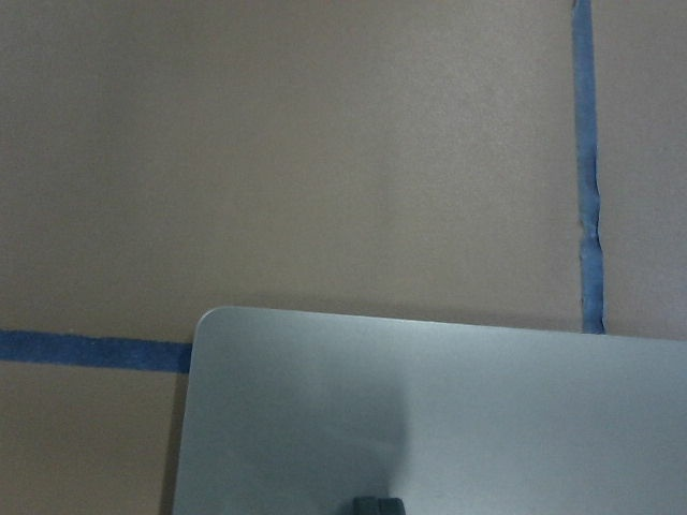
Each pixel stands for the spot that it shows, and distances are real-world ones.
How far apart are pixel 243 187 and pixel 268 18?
0.230 ft

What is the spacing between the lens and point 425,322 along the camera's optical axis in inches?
6.90

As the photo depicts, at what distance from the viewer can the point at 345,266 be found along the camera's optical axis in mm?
183

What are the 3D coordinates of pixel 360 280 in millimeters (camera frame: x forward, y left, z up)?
(183, -6, -7)

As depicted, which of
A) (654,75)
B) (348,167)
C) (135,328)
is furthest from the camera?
(654,75)

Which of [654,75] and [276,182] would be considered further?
[654,75]

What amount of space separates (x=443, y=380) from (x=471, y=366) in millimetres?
11

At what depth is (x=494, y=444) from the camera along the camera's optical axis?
17.2 centimetres

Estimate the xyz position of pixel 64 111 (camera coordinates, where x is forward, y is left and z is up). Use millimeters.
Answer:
(177, 99, 53)

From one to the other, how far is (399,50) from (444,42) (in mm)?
20

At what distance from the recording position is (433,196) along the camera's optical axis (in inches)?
7.62

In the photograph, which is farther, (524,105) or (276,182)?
(524,105)

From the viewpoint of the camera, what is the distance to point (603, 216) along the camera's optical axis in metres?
0.204

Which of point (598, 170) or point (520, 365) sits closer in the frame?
point (520, 365)

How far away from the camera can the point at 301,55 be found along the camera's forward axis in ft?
0.641

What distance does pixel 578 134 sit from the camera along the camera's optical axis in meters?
0.209

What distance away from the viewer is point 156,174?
0.585 feet

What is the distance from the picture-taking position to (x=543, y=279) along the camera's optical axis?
195 mm

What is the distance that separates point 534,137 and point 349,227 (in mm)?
87

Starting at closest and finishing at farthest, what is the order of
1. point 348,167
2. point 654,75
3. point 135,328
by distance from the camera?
point 135,328, point 348,167, point 654,75

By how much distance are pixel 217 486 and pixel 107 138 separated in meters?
0.124

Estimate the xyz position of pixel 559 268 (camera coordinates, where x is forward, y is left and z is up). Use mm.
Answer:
(197, -85, -3)

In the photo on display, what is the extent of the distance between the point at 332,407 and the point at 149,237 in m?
0.086
